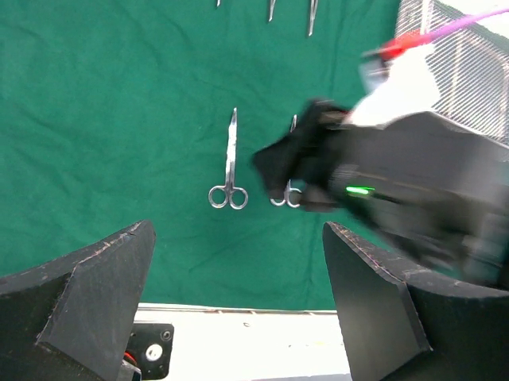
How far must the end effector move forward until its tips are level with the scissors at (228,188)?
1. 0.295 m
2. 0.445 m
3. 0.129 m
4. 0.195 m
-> 4.
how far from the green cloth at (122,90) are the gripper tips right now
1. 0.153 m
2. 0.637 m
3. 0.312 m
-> 3.
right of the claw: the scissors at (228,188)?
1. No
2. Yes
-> 1.
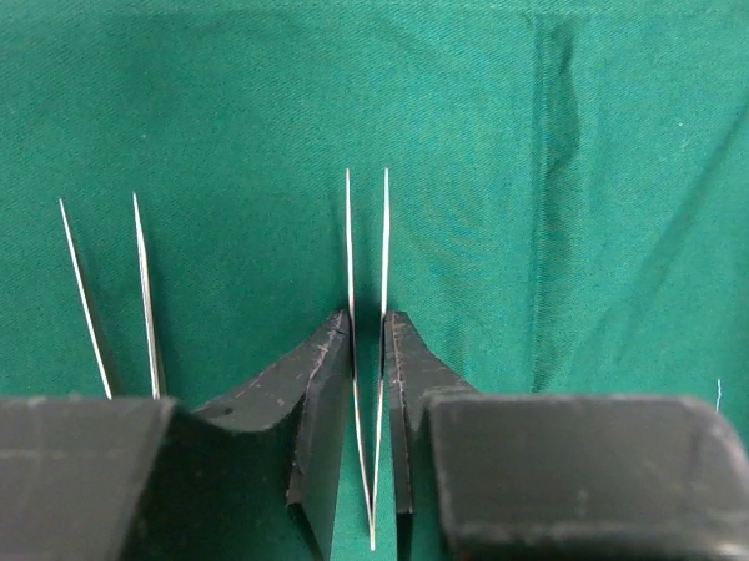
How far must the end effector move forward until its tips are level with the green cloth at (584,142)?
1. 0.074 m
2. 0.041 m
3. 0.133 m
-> 2.
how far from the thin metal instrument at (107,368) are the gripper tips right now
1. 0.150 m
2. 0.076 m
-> 2.
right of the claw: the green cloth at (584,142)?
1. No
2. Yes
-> 2.
